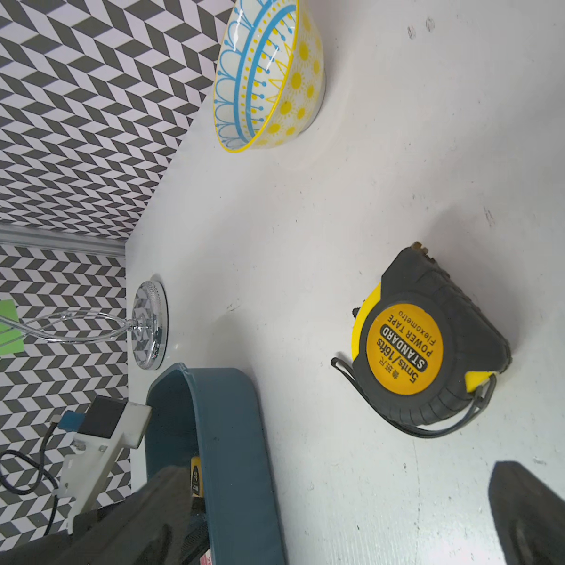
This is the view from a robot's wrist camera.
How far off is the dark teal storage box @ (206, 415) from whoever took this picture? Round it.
25 centimetres.

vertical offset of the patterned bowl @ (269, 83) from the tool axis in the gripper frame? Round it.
12 centimetres up.

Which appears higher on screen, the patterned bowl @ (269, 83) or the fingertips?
The patterned bowl @ (269, 83).

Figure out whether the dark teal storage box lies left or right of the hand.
Left.

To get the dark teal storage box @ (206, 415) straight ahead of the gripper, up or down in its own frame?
Down.

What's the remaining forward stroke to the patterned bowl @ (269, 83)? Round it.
26 centimetres.

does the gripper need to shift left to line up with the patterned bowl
Yes.

